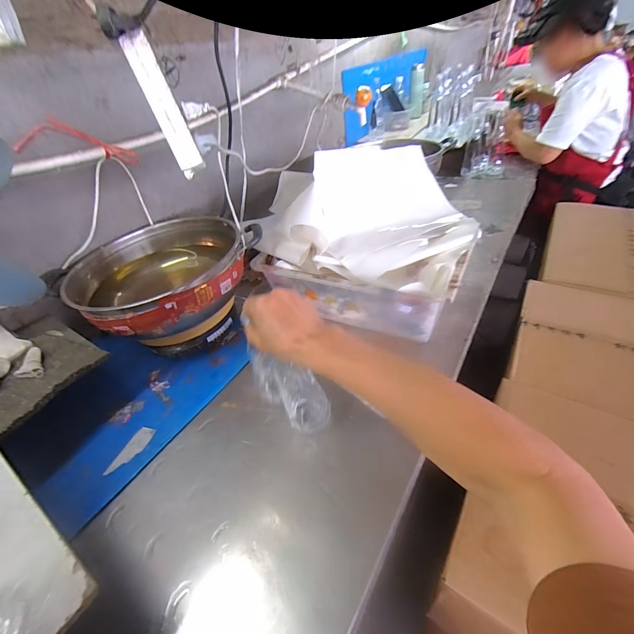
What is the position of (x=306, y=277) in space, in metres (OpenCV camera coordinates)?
(-0.021, -0.079, 0.635)

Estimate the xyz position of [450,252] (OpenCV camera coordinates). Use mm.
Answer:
(274, -131, 652)

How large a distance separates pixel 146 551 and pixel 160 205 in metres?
0.742

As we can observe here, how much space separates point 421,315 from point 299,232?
1.152 feet

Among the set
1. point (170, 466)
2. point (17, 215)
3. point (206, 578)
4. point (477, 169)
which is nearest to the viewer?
point (206, 578)

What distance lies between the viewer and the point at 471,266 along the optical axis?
2.632 ft

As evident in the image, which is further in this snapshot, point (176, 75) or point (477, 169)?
point (477, 169)

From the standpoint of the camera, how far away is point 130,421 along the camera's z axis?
1.867 feet

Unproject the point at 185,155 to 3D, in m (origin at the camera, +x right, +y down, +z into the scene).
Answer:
(-0.199, -0.243, 0.480)

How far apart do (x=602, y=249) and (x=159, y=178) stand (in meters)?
1.222

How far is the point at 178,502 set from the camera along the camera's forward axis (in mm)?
454

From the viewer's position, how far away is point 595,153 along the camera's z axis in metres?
1.188

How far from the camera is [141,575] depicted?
38.9cm

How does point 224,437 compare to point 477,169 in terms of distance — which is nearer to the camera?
point 224,437

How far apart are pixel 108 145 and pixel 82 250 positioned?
221 mm

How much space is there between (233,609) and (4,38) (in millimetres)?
667

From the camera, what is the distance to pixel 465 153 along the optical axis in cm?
134.0

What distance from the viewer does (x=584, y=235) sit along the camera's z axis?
37.98 inches

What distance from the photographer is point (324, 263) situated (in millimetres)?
642

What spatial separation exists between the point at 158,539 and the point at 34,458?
239 millimetres

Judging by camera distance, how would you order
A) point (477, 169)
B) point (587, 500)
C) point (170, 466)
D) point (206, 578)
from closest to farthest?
1. point (587, 500)
2. point (206, 578)
3. point (170, 466)
4. point (477, 169)

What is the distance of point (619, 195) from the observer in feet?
4.095
